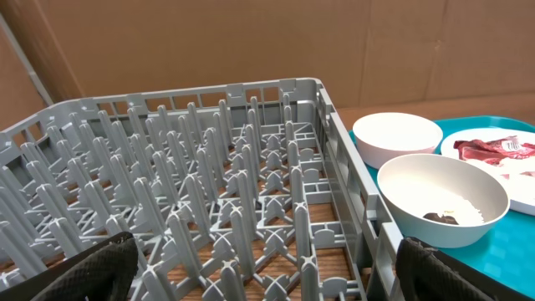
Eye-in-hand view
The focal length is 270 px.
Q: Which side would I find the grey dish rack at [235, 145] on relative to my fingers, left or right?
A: left
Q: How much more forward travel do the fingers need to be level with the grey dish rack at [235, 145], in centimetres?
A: 37 centimetres
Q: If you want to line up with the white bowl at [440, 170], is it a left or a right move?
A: right
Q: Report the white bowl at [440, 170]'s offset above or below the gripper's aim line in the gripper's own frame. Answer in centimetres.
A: 9 centimetres down
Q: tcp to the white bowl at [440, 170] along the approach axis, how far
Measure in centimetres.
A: 21 centimetres
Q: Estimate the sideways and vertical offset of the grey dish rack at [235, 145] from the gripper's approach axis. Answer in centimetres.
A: 6 centimetres left, then 13 centimetres down
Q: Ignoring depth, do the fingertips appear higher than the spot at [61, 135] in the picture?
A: no
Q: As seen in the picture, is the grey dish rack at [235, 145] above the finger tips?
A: yes
